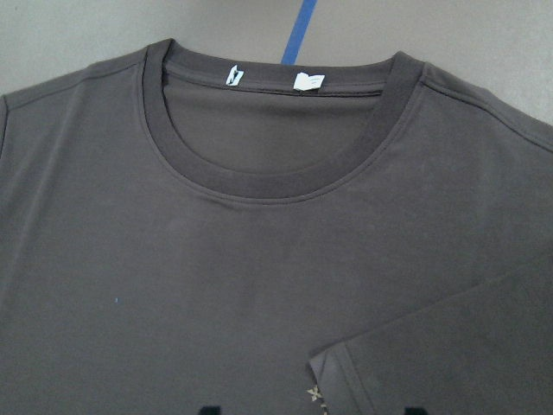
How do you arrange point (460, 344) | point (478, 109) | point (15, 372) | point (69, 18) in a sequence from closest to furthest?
point (460, 344) → point (478, 109) → point (15, 372) → point (69, 18)

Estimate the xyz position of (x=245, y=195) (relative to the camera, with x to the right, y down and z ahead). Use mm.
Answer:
(-20, -7, 256)

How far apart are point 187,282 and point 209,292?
1.6 centimetres

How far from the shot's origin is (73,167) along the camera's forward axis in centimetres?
29.5

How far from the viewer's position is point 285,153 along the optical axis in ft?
0.851

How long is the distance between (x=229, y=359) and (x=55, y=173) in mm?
190

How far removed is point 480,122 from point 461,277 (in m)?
0.091

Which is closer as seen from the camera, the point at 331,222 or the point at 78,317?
the point at 331,222

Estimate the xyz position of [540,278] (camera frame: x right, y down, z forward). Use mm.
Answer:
(134, 37, 203)

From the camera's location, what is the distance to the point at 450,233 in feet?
0.723

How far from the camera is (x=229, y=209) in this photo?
0.840ft

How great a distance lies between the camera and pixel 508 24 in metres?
0.249

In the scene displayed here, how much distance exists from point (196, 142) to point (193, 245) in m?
0.073

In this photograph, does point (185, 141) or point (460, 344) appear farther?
point (185, 141)

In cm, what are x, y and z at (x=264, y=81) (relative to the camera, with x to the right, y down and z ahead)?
(-0.9, -8.6, 27.6)

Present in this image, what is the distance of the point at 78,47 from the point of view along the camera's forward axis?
1.080 ft

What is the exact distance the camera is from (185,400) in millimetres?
228

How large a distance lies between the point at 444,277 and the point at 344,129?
4.20 inches

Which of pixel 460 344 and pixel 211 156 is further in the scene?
pixel 211 156

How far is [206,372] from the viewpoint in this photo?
23.0 cm

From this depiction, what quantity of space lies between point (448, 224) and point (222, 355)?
0.148 meters

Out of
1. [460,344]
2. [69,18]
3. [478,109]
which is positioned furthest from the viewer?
[69,18]

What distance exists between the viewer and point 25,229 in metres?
0.288
